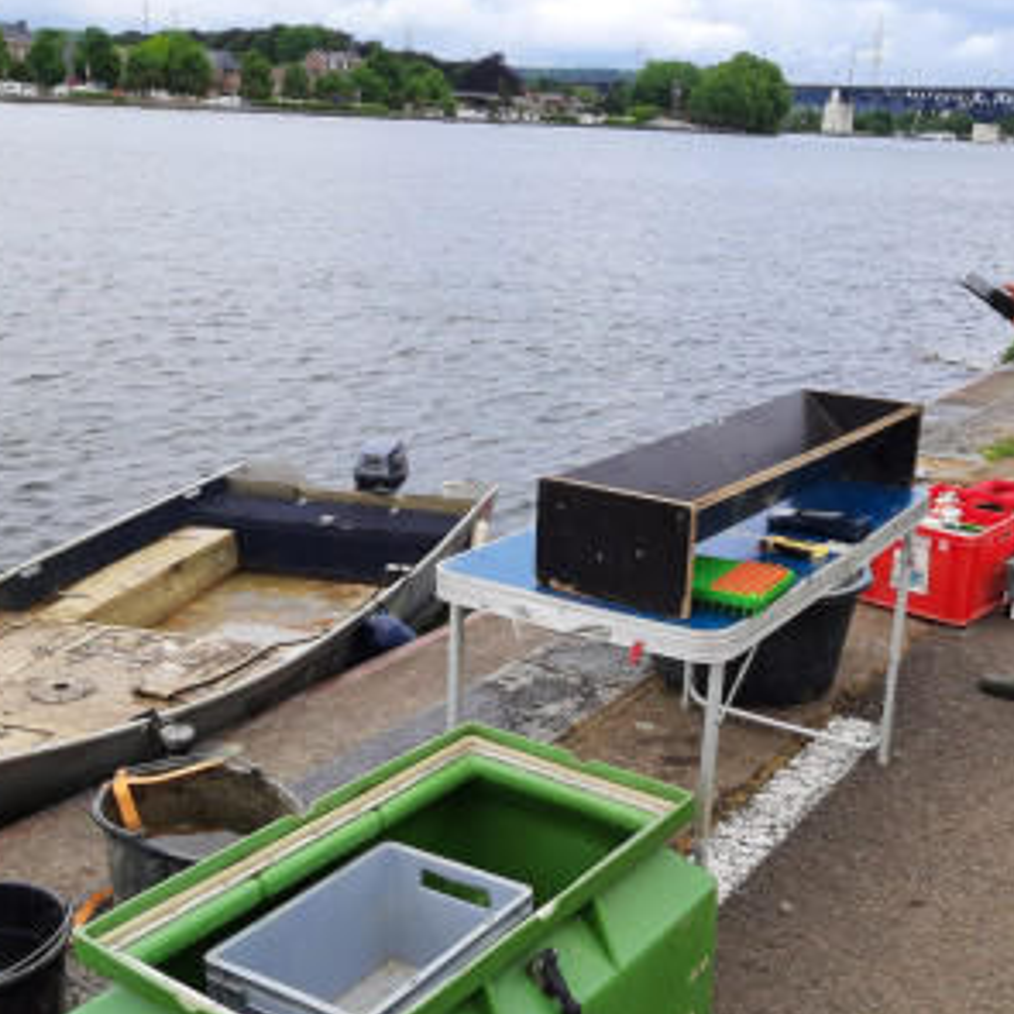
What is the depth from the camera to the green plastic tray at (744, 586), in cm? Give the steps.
Edge pixels: (692, 578), (793, 584)
Actual span across the line of sight ≈ 31.7 cm
Span in pixels = √((793 - 692)² + (584 - 578)²) = 101 px
Focal length ≈ 1360 px
Distance = focal length · actual span / span in pixels = 1360 · 31.7 / 101 = 426.9 cm
